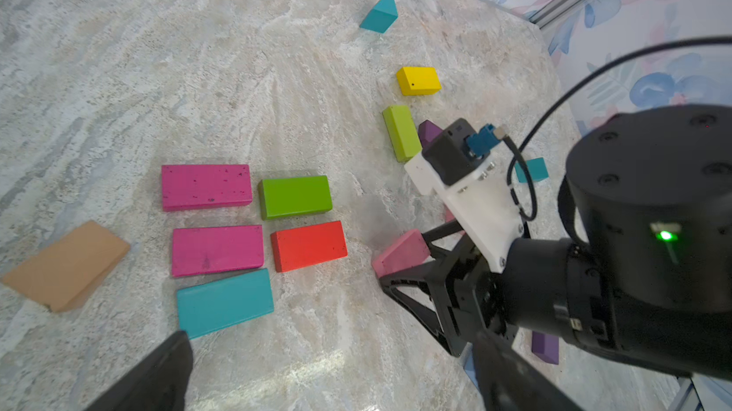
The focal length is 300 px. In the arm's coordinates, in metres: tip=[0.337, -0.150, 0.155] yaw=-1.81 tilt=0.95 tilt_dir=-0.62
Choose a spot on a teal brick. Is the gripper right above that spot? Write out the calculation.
Teal brick: pixel (223, 302)
Where the gripper would land: (246, 321)
Offset right in the picture ≈ -0.016 m
Offset up in the picture ≈ 0.011 m
Picture right, in the arm's axes = (cos(yaw), sin(yaw)) = (cos(-1.81), sin(-1.81)) = (-0.237, -0.972)
Picture up, in the arm's axes = (-sin(yaw), cos(yaw)) = (0.972, -0.237)
Move = offset right * picture right + offset up * picture up = -0.016 * (-0.237, -0.972) + 0.011 * (0.972, -0.237) = (0.014, 0.013) m
Target = tip + move = (0.337, -0.150) + (0.014, 0.013) = (0.351, -0.137) m
Length of the move = sqrt(0.014^2 + 0.013^2) = 0.019 m
Lined up (within 0.02 m)? 0.019 < 0.02, so yes
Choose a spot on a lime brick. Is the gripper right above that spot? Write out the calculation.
Lime brick: pixel (399, 133)
Where the gripper would land: (246, 321)
Offset right in the picture ≈ 0.148 m
Offset up in the picture ≈ 0.174 m
Picture right, in the arm's axes = (cos(yaw), sin(yaw)) = (cos(-1.81), sin(-1.81)) = (-0.237, -0.972)
Picture up, in the arm's axes = (-sin(yaw), cos(yaw)) = (0.972, -0.237)
Move = offset right * picture right + offset up * picture up = 0.148 * (-0.237, -0.972) + 0.174 * (0.972, -0.237) = (0.134, -0.185) m
Target = tip + move = (0.337, -0.150) + (0.134, -0.185) = (0.471, -0.335) m
Length of the move = sqrt(0.134^2 + (-0.185)^2) = 0.228 m
Lined up (within 0.02 m)? 0.228 >= 0.02, so no
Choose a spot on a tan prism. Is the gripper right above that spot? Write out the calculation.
Tan prism: pixel (65, 267)
Where the gripper would land: (246, 321)
Offset right in the picture ≈ -0.100 m
Offset up in the picture ≈ 0.028 m
Picture right, in the arm's axes = (cos(yaw), sin(yaw)) = (cos(-1.81), sin(-1.81)) = (-0.237, -0.972)
Picture up, in the arm's axes = (-sin(yaw), cos(yaw)) = (0.972, -0.237)
Move = offset right * picture right + offset up * picture up = -0.100 * (-0.237, -0.972) + 0.028 * (0.972, -0.237) = (0.051, 0.091) m
Target = tip + move = (0.337, -0.150) + (0.051, 0.091) = (0.388, -0.059) m
Length of the move = sqrt(0.051^2 + 0.091^2) = 0.104 m
Lined up (within 0.02 m)? 0.104 >= 0.02, so no
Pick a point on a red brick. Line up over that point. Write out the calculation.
Red brick: pixel (308, 244)
Where the gripper would land: (246, 321)
Offset right in the picture ≈ 0.044 m
Offset up in the picture ≈ 0.052 m
Picture right, in the arm's axes = (cos(yaw), sin(yaw)) = (cos(-1.81), sin(-1.81)) = (-0.237, -0.972)
Picture up, in the arm's axes = (-sin(yaw), cos(yaw)) = (0.972, -0.237)
Move = offset right * picture right + offset up * picture up = 0.044 * (-0.237, -0.972) + 0.052 * (0.972, -0.237) = (0.040, -0.055) m
Target = tip + move = (0.337, -0.150) + (0.040, -0.055) = (0.377, -0.205) m
Length of the move = sqrt(0.040^2 + (-0.055)^2) = 0.068 m
Already lined up (within 0.02 m)? 0.068 >= 0.02, so no
